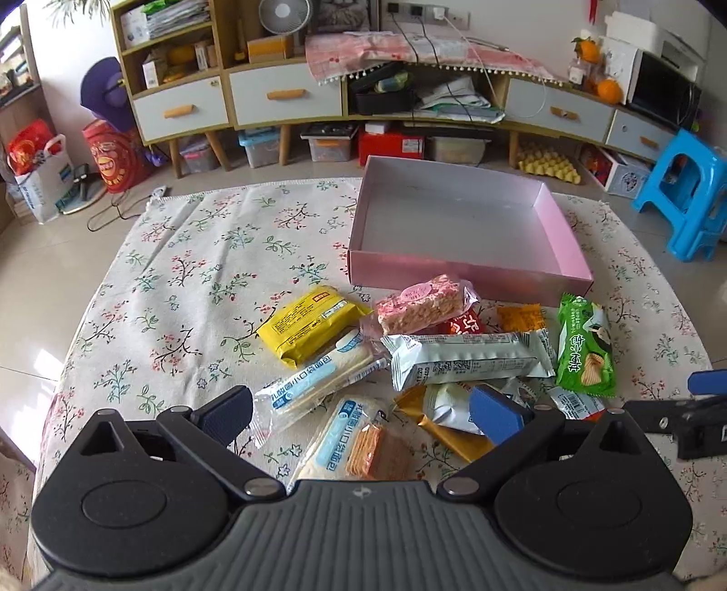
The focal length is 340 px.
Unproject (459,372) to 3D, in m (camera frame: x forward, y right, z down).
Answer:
(0.183, 0.056, 0.036)

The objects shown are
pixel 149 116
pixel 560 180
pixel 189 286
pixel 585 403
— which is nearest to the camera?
pixel 585 403

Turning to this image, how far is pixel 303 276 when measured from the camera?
0.872 feet

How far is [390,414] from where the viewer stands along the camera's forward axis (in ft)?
0.636

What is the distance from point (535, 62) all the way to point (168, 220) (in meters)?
0.940

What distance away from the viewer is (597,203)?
356 millimetres

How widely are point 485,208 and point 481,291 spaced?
128 mm

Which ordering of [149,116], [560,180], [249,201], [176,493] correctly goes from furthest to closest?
[560,180]
[149,116]
[249,201]
[176,493]

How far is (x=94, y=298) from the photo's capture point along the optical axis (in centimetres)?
25.7

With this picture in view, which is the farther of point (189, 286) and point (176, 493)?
point (189, 286)

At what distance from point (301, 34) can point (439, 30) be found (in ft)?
1.249

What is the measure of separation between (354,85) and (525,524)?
874 millimetres

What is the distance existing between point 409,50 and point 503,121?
12.19 inches

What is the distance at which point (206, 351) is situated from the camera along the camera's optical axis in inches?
8.78

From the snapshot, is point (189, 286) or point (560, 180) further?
point (560, 180)

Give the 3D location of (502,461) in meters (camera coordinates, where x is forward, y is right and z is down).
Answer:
(0.066, 0.032, 0.035)

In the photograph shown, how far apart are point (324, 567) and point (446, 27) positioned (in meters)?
1.077

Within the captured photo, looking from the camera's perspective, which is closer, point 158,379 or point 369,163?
point 158,379

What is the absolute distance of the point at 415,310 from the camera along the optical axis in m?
0.207

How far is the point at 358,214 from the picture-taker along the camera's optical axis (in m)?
0.273

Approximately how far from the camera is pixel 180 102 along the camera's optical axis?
2.255 feet

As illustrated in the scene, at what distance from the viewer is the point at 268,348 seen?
22.7 centimetres

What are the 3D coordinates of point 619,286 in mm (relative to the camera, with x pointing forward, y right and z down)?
(263, 257, -23)
